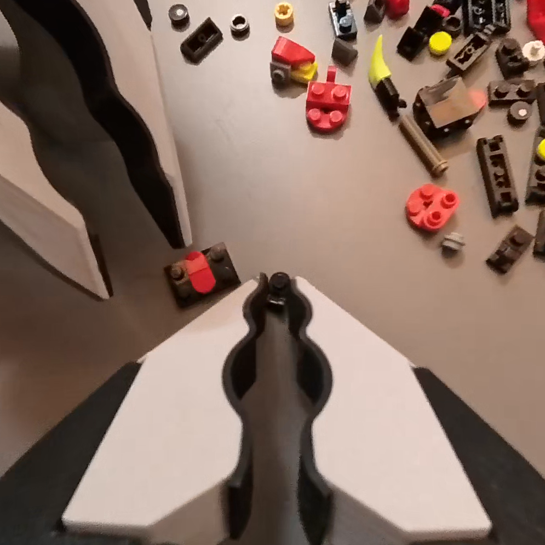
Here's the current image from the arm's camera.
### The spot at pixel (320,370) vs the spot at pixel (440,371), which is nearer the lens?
spot at pixel (320,370)

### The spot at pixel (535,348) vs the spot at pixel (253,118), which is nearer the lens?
spot at pixel (535,348)

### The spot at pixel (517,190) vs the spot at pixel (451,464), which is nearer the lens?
spot at pixel (451,464)

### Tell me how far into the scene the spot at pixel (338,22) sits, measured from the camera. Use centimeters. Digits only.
18.5

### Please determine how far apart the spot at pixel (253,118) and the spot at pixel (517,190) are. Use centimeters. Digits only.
10.2

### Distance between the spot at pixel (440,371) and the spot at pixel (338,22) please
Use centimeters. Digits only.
14.0

